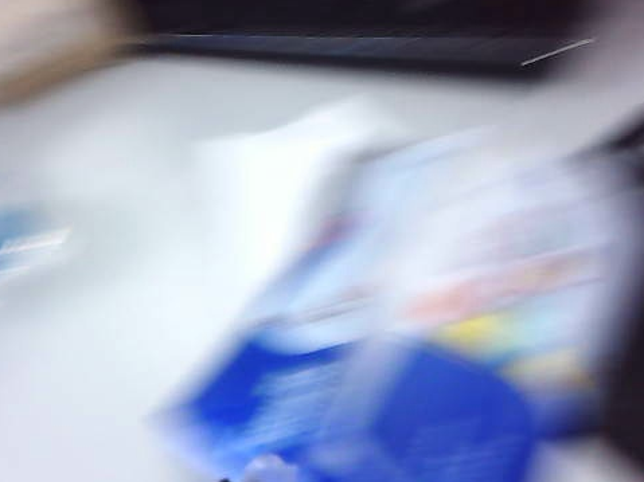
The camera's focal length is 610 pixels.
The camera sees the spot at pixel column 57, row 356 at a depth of 27.4 cm.
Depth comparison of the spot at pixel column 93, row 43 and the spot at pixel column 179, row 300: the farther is the spot at pixel column 93, row 43.
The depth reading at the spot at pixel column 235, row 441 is 16.9 cm.
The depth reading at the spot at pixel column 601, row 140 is 32.6 cm.
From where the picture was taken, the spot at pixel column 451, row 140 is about 35.0 cm away.
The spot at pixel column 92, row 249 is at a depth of 33.2 cm.
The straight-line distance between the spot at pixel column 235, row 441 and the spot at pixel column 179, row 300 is 13.1 cm.
